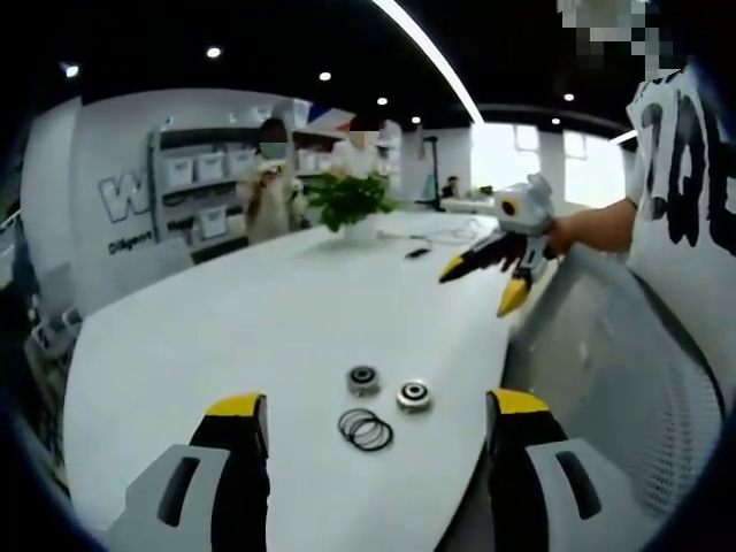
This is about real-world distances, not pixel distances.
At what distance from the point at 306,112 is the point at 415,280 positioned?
9.792ft

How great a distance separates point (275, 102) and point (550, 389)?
3.805 meters

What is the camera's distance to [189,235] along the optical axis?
1.809 metres

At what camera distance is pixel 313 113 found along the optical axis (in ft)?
10.182

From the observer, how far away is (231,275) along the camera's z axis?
755mm

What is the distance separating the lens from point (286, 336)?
40.9 centimetres

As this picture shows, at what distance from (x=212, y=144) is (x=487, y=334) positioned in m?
2.952

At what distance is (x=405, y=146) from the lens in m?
4.759

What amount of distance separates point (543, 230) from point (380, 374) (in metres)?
0.298

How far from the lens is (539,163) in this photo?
370.8 cm

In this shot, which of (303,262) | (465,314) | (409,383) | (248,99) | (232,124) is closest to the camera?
(409,383)

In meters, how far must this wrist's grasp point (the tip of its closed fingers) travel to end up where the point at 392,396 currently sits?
0.182

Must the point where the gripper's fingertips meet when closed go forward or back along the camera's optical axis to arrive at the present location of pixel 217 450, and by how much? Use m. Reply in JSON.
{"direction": "back", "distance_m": 0.059}

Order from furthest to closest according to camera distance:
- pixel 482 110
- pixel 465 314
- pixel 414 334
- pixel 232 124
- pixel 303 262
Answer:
pixel 482 110 > pixel 232 124 > pixel 303 262 > pixel 465 314 > pixel 414 334

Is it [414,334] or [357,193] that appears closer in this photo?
[414,334]

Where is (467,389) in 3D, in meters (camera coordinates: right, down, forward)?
(0.120, 0.135, 0.274)

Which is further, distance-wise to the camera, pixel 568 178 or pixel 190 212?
pixel 568 178

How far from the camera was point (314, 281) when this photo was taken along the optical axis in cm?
65.1

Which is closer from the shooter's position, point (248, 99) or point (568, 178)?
point (248, 99)

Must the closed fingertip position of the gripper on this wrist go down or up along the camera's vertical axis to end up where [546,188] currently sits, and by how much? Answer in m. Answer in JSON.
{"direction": "up", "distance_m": 0.180}

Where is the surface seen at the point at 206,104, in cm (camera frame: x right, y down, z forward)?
(-199.5, -214.6, 181.0)

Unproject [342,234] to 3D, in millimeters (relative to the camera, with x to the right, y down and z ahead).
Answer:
(-161, -257, 1256)

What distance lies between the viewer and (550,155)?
138.86 inches

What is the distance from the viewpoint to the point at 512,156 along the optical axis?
3.962 metres

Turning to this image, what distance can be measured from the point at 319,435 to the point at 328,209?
838 millimetres

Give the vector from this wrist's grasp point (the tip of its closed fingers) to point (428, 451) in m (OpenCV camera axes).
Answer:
(0.052, 0.111, 0.084)

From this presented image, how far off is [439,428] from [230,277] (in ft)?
2.521
